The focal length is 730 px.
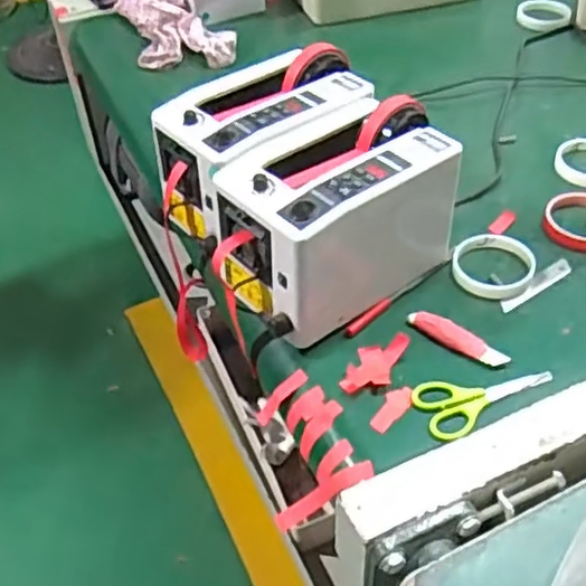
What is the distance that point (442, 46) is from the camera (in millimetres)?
1195

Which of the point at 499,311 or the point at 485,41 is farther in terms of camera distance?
the point at 485,41

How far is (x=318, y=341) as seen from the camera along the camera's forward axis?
2.304 feet

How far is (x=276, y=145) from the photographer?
2.329ft

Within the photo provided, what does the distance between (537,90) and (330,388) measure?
608 mm

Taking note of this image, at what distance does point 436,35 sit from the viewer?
3.978ft

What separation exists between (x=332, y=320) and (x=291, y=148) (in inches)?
6.84

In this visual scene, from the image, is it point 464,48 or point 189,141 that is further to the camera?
point 464,48

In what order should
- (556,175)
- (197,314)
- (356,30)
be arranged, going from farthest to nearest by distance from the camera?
(356,30) → (197,314) → (556,175)

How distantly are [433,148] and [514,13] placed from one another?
2.125 feet

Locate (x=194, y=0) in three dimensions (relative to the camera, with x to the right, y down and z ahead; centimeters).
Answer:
(-16.6, -48.9, 121.4)

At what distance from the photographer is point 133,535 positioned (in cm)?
139.0

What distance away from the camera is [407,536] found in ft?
1.87

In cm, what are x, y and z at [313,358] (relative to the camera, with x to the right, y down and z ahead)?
(2.0, 6.3, 69.9)

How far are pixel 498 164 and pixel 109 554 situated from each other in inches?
39.01

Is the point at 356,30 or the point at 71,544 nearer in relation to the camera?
the point at 356,30

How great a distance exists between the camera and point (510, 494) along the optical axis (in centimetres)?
60.2

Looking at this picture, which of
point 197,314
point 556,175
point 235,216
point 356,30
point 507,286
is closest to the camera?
point 235,216

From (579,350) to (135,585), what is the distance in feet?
3.21

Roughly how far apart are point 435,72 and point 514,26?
171mm

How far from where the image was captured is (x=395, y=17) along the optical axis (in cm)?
124.6

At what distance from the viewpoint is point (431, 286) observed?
30.13 inches

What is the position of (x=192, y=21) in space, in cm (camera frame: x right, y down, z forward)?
(-16.0, -43.4, 116.2)
